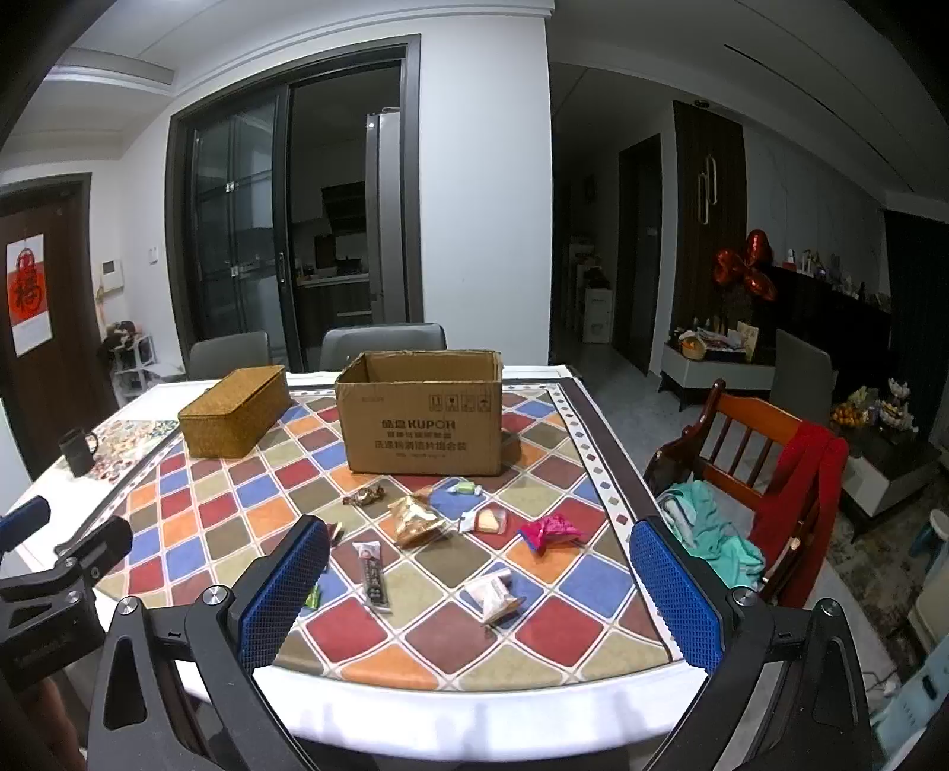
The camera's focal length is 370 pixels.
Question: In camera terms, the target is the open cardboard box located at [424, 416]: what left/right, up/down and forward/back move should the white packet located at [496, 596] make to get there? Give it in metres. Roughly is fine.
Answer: 0.09 meters to the left / 0.16 meters up / 0.17 meters forward

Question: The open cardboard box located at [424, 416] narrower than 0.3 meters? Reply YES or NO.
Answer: YES

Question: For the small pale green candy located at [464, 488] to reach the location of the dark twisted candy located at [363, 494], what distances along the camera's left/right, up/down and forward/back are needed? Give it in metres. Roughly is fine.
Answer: 0.13 meters to the left / 0.01 meters down / 0.03 meters back

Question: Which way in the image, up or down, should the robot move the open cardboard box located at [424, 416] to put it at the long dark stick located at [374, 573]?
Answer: down

